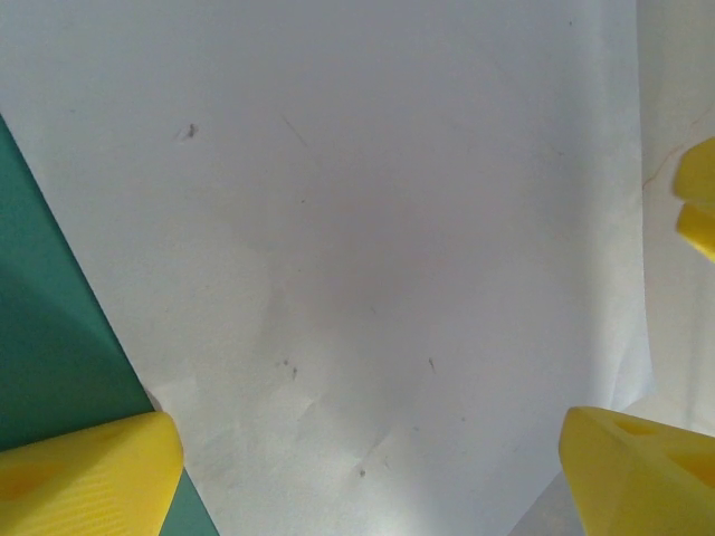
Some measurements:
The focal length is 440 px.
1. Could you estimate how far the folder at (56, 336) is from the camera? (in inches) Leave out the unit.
3
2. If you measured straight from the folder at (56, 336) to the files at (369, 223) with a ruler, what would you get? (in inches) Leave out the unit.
3
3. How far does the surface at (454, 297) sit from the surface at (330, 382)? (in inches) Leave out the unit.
2
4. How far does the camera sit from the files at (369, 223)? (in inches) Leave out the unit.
4
